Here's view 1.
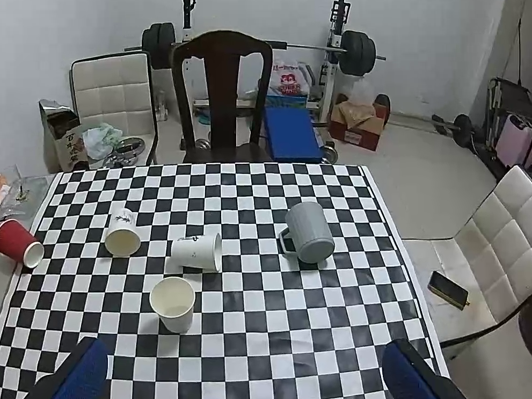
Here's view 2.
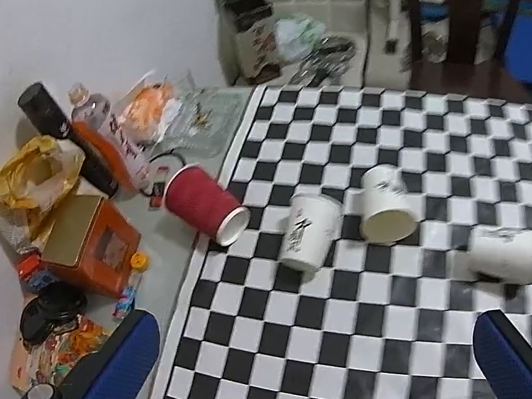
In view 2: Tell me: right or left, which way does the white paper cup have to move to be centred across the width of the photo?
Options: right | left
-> left
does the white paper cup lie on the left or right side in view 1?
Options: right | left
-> left
